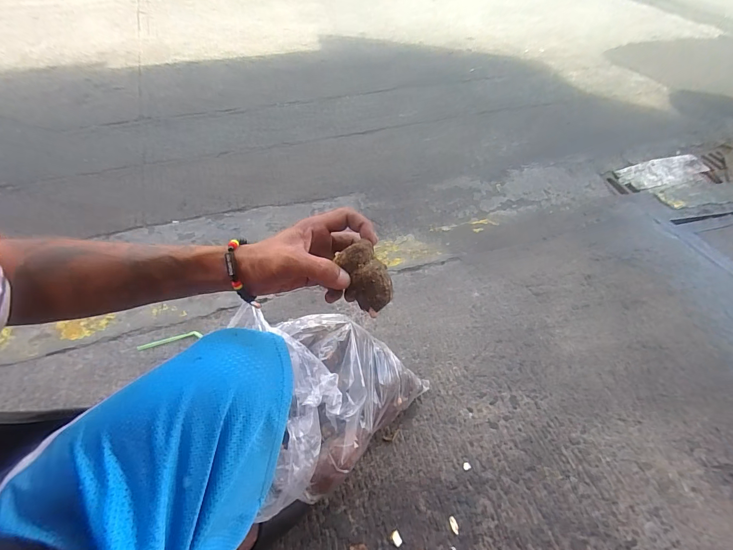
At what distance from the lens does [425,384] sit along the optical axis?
782 mm

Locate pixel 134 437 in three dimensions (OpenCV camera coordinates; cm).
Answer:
(-20.0, 14.0, 31.3)

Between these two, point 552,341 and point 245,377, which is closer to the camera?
point 245,377

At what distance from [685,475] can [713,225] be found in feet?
3.19

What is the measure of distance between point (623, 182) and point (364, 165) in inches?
48.32

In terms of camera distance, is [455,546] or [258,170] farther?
[258,170]

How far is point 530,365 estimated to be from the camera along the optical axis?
84.4 centimetres

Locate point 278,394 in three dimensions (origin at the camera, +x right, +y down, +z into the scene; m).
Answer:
(-0.084, 0.114, 0.348)

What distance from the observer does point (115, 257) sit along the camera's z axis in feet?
1.05

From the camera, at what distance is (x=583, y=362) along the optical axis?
0.85 meters

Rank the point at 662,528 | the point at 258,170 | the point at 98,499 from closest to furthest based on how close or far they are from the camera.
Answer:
the point at 98,499 < the point at 662,528 < the point at 258,170

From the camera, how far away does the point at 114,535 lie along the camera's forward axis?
0.949ft

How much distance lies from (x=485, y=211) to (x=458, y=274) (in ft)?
2.08

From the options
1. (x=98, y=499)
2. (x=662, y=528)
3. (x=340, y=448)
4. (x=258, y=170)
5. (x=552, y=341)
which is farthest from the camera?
(x=258, y=170)

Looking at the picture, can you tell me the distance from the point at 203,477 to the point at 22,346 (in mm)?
842

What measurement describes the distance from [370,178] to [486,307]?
933mm

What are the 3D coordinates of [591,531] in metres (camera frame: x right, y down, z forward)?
(0.390, 0.445, 0.631)

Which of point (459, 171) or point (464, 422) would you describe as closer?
point (464, 422)

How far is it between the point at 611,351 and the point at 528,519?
17.97 inches

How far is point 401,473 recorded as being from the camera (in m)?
0.68

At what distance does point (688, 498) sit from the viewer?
671 mm

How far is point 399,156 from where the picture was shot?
5.666ft

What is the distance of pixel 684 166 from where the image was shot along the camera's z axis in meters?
1.79
